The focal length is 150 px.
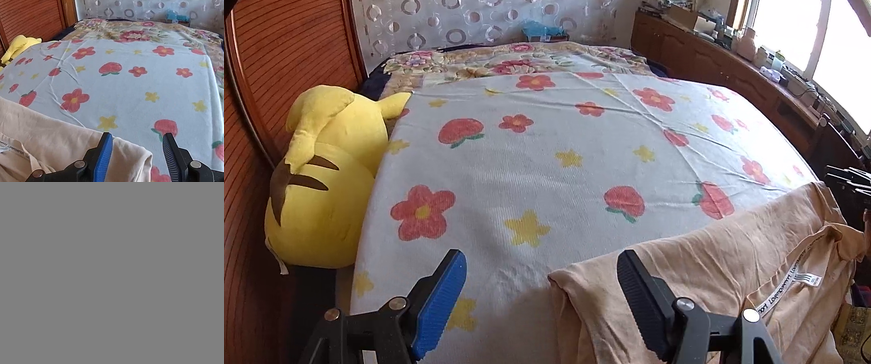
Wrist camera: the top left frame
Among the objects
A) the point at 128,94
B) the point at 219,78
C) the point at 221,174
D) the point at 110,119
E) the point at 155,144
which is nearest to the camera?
the point at 221,174

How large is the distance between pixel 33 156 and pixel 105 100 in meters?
0.114

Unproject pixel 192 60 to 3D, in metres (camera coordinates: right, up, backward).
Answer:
(0.146, 0.060, -0.238)

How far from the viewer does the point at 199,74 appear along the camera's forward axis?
0.203 m

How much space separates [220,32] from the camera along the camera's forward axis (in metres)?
1.465

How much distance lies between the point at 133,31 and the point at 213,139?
1.116m

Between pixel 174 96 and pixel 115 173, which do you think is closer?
pixel 115 173

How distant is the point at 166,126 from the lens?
0.484 feet

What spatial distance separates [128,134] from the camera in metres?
0.147

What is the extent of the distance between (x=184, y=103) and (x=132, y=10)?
6.695 ft

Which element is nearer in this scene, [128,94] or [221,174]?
[221,174]

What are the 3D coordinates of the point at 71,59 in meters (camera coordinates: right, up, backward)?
(-0.086, 0.063, -0.290)

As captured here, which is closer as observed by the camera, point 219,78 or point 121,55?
point 121,55

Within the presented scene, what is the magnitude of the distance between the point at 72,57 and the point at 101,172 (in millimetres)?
260

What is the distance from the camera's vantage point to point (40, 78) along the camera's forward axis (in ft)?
0.854

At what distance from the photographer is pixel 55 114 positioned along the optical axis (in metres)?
0.182

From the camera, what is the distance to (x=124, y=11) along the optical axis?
1.893 m

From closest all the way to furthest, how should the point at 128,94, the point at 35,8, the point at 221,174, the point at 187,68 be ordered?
the point at 221,174, the point at 128,94, the point at 187,68, the point at 35,8

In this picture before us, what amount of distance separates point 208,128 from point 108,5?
2.220m

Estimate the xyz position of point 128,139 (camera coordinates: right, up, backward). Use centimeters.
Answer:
(1.6, -5.0, -14.3)

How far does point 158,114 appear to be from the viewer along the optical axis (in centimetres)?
16.0

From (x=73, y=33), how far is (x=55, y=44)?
0.856 metres

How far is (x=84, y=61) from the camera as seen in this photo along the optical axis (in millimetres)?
272
